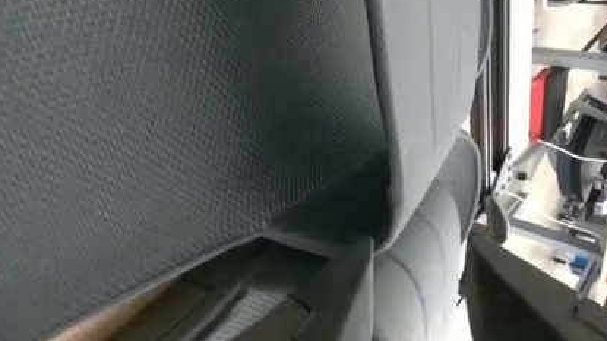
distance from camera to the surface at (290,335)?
Roughly 6.2 cm
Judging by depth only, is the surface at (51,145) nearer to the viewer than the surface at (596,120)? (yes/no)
Yes
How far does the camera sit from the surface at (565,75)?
Roughly 229.3 cm
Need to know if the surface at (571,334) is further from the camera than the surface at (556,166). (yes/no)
No
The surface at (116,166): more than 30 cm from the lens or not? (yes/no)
No
